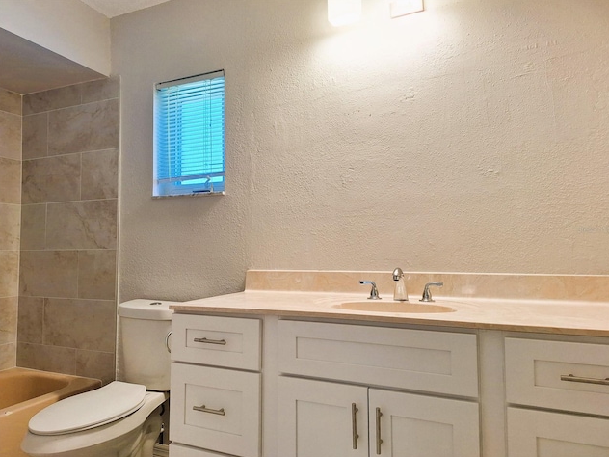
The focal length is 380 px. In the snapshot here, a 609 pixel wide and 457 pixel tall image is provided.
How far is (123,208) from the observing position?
1.99m

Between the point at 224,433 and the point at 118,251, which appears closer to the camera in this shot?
the point at 224,433

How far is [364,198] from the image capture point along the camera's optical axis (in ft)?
5.10

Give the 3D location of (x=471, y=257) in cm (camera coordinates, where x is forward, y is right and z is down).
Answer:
(140, 61, 11)

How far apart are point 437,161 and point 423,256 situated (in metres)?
0.37

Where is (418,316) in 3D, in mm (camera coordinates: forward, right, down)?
(1001, 301, 232)

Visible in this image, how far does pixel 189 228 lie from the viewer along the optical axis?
6.04ft

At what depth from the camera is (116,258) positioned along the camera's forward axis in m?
1.97

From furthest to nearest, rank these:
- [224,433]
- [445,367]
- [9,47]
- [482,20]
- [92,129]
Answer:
[92,129], [9,47], [482,20], [224,433], [445,367]

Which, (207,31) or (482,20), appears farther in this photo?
(207,31)

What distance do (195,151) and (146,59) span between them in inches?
23.1

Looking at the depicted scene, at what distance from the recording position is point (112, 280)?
1.97 m

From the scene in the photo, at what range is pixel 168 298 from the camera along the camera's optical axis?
186cm

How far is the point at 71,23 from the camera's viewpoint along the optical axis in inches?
74.2

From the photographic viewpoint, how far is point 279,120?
1705 millimetres

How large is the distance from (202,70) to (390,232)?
121 centimetres

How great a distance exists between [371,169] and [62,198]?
1708mm

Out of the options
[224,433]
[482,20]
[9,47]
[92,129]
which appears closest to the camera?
[224,433]

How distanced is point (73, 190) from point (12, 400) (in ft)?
3.73

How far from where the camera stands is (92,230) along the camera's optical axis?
2.03 metres

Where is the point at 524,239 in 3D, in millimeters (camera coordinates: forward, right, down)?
(1334, 773, 39)

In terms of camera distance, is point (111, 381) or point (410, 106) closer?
point (410, 106)

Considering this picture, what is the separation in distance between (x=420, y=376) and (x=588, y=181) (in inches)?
35.3
